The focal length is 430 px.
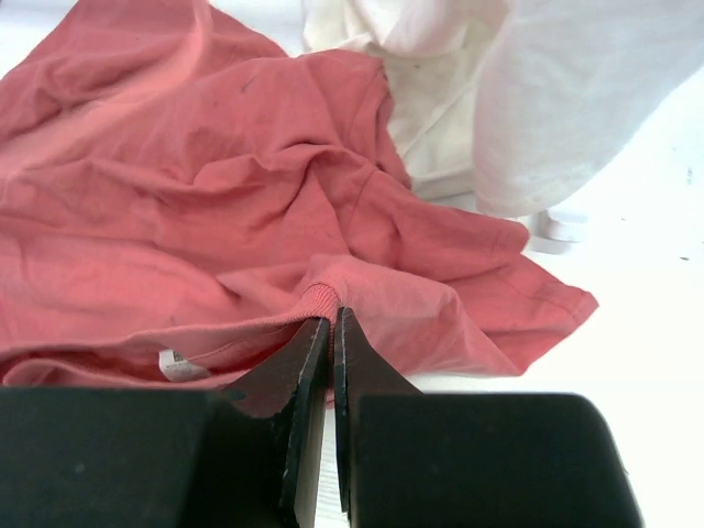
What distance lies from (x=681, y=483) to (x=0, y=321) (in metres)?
0.51

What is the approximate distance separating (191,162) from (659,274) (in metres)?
0.36

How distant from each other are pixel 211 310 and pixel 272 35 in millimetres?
259

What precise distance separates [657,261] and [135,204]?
407 mm

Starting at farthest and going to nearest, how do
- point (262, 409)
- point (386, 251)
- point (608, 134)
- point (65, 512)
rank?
point (386, 251), point (608, 134), point (262, 409), point (65, 512)

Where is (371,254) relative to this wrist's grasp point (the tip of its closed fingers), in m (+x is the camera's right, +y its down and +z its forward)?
(0.020, -0.028, 0.164)

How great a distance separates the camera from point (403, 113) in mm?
350

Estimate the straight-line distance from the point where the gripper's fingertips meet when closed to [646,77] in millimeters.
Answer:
146

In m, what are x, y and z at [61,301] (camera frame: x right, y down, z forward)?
(-0.226, 0.024, 0.331)

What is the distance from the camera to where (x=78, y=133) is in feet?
1.15

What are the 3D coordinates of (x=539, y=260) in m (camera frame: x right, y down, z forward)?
(0.145, -0.008, 0.332)

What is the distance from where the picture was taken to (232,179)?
0.31m

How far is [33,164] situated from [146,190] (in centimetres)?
10.7

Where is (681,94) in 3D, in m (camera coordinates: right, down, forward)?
(0.271, -0.146, 0.352)

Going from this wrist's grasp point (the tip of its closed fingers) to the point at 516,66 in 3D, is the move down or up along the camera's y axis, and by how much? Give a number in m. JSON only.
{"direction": "up", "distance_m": 0.088}

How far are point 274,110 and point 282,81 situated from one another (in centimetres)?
2.2

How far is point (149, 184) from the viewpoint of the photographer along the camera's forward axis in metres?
0.32

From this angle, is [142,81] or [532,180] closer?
[532,180]

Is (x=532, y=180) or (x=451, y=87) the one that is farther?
(x=451, y=87)

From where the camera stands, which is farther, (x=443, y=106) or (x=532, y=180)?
(x=443, y=106)

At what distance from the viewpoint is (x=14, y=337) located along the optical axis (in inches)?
13.07

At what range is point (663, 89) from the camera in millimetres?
174

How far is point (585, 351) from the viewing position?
31.5 cm

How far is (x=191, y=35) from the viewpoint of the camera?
0.36m

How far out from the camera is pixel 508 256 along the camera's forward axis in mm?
313

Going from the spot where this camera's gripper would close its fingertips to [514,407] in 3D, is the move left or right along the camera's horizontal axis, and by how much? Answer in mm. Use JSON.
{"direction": "right", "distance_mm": 19}

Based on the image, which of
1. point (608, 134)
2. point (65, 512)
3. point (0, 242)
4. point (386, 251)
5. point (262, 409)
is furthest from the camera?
point (0, 242)
